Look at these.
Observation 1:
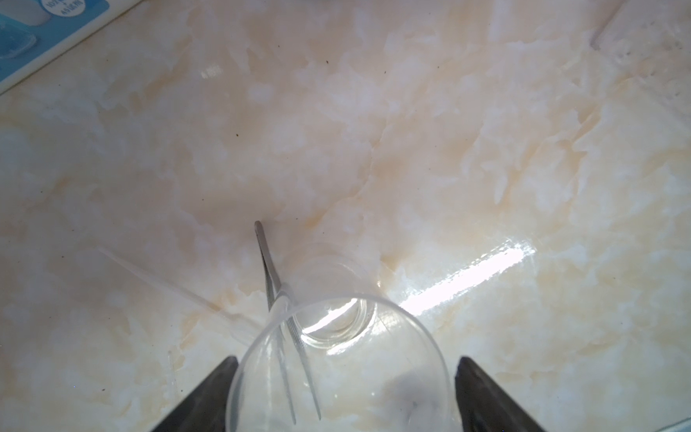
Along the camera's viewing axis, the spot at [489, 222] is 174 mm out.
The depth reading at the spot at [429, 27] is 166 mm.
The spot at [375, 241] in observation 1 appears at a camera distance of 179 mm.
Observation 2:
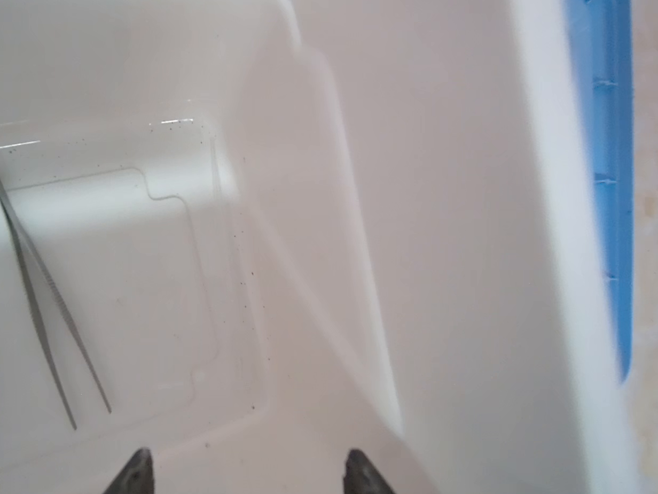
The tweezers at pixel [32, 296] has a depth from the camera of 162 mm.
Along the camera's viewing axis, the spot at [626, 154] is 359 mm out.
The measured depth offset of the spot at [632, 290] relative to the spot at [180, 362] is 158 mm.
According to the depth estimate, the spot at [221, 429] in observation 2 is 209 mm from the camera.
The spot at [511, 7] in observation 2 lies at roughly 77 mm from the camera.
